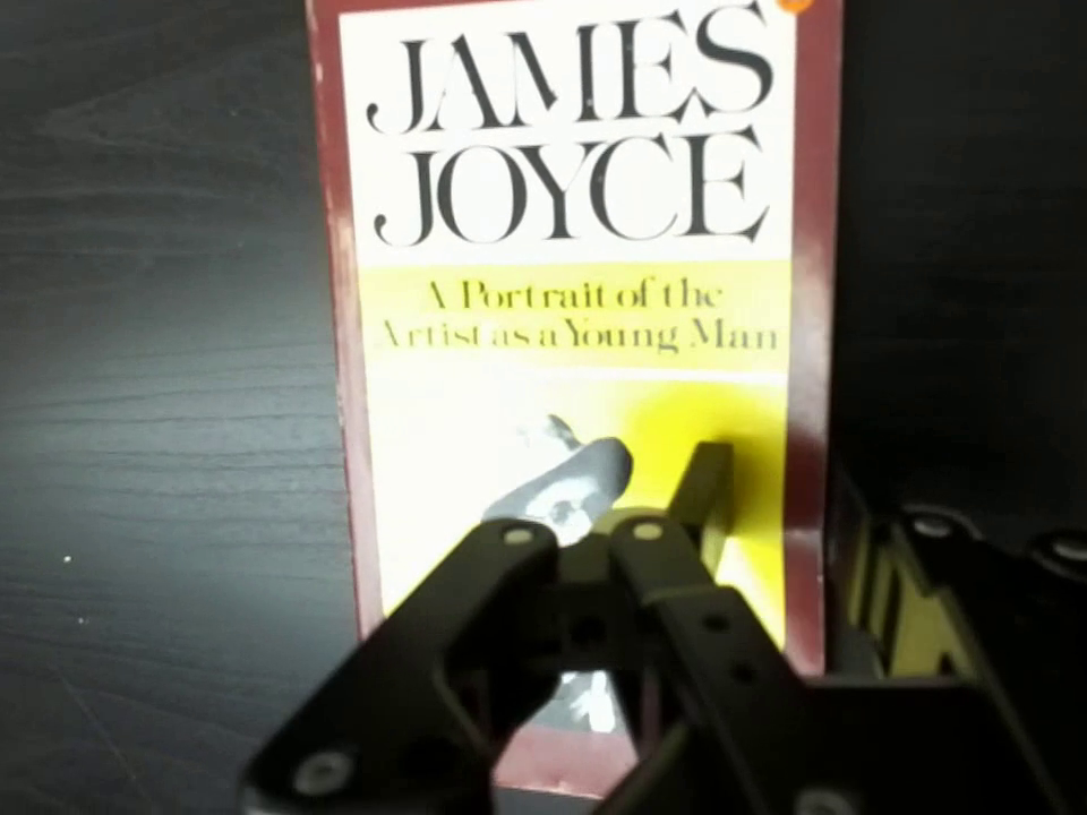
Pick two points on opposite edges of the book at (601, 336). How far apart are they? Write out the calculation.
Actual span ≈ 11.1 cm
Edges: (336, 336), (830, 336)
Span in the image = 830 - 336 = 494 px
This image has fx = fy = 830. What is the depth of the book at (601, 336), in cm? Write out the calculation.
Distance = focal length × actual span / span in the image = 830 × 11.1 / 494 = 18.6 cm
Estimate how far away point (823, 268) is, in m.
0.164
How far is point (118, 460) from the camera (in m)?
0.223
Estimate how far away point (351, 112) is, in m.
0.183
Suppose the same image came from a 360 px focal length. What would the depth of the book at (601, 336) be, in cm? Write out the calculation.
Distance = focal length × actual span / span in the image = 360 × 11.1 / 494 = 8.1 cm
